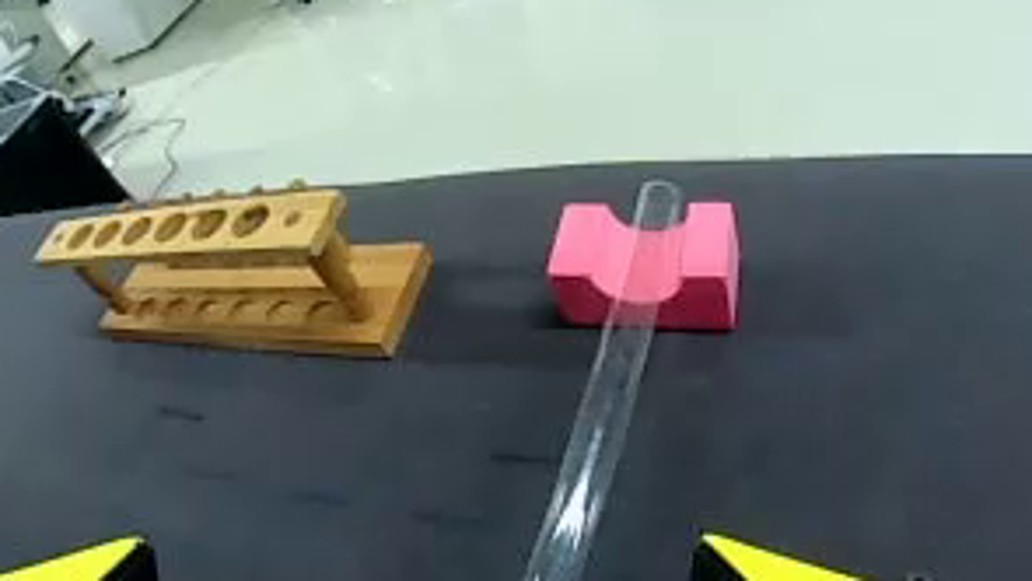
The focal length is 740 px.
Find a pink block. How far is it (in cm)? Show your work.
Pixel: (687, 264)
Endpoints: (550, 266), (736, 266)
Size in the image = 736 - 550 = 186 px
Actual size ≈ 8.0 cm
Depth = focal length * actual size / size in the image = 740 * 8.0 / 186 = 31.8 cm
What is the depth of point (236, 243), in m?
0.341
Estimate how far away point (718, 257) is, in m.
0.289
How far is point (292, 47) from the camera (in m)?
2.790
